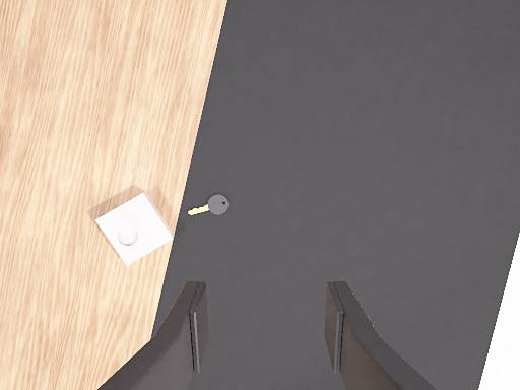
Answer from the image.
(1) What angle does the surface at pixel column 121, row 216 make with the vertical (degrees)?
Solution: ~90 degrees.
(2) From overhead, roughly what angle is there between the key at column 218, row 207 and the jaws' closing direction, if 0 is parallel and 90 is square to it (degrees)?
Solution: ~31 degrees.
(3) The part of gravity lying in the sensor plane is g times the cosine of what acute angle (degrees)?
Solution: ~79 degrees.
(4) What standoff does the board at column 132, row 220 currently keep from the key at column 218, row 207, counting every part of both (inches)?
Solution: ~1.1in.
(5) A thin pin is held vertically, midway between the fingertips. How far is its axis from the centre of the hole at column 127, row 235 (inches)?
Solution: ~4.6in.
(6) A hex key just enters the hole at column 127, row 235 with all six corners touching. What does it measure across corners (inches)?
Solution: ~0.9in.
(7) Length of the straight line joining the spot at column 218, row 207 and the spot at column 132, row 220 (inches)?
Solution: ~4.0in.
